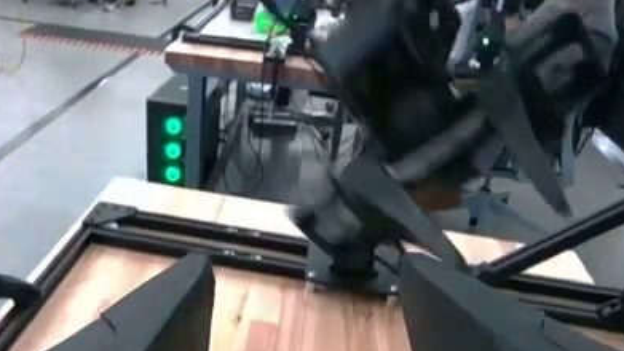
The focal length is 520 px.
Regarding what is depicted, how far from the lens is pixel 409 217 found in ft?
0.96

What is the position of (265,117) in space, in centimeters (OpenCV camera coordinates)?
(-25.3, -31.0, 276.5)

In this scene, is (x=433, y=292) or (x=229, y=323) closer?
(x=433, y=292)

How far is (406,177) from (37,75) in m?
4.06

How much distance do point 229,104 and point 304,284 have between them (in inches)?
86.06

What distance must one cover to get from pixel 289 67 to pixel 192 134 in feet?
1.99

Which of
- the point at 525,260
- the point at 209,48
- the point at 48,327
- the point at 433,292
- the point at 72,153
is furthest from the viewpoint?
the point at 72,153

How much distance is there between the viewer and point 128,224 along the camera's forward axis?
0.73 metres

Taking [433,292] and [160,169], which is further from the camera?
[160,169]

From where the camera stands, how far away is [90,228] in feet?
2.30

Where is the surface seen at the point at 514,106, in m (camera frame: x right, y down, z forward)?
(0.104, -0.036, 0.277)

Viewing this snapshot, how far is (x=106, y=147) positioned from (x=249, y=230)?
2.38 m

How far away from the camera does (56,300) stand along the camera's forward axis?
23.36 inches

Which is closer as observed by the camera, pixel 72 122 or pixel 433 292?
pixel 433 292

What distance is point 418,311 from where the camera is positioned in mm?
96

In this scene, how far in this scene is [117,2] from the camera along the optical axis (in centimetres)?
570.4

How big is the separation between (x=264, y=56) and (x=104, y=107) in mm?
2093

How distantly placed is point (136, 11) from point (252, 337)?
18.534 ft

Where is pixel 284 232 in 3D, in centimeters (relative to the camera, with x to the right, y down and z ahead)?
(-4.2, 8.5, 77.5)

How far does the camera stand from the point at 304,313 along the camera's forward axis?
0.65 metres

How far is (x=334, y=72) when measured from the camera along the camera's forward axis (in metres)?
0.29

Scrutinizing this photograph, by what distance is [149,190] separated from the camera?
0.83 meters

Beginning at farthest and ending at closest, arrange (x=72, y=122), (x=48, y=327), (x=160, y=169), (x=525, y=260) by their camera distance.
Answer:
1. (x=72, y=122)
2. (x=160, y=169)
3. (x=525, y=260)
4. (x=48, y=327)
